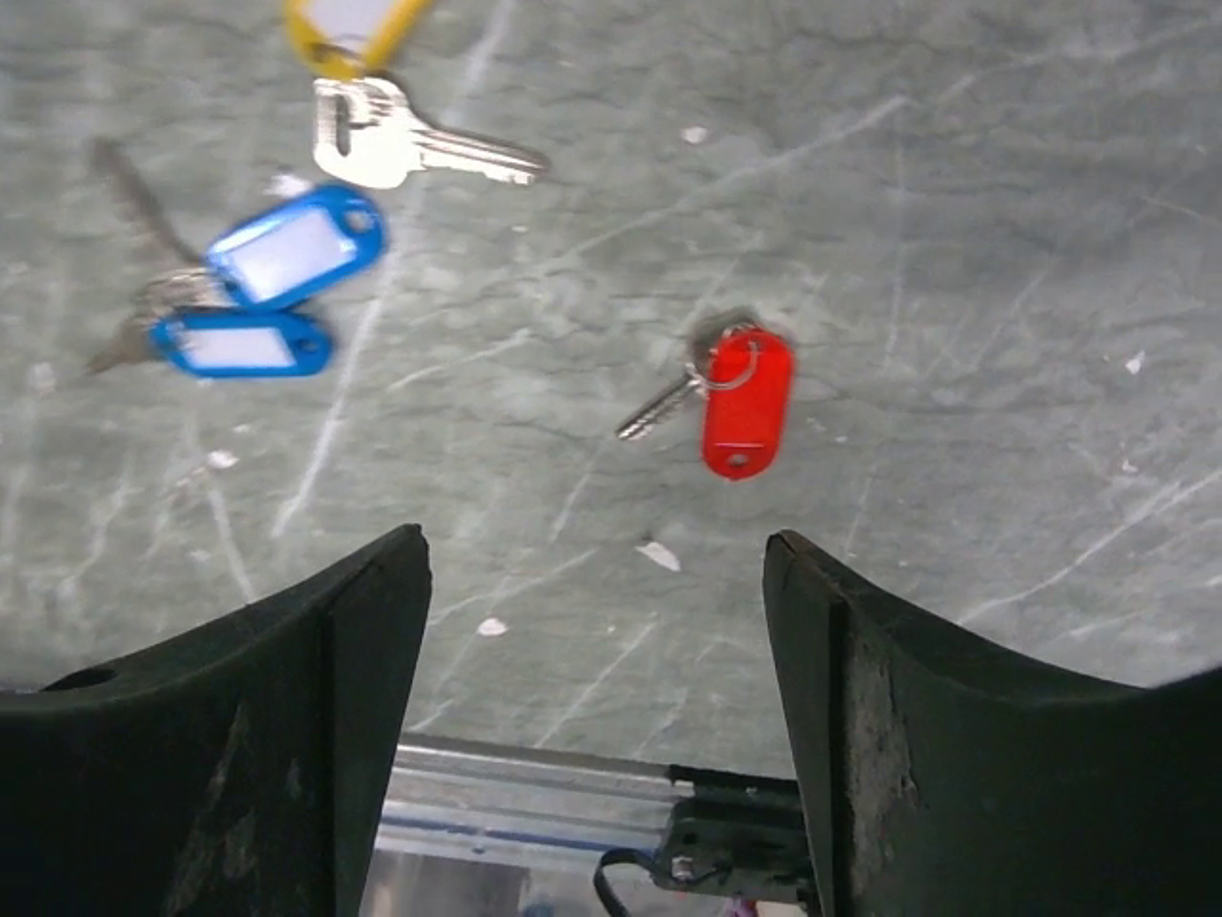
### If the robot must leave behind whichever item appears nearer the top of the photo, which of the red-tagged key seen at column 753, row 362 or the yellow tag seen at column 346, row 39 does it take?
the red-tagged key

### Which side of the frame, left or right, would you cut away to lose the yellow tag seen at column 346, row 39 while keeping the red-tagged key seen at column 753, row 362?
left

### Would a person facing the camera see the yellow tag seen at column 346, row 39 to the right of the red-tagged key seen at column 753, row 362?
yes

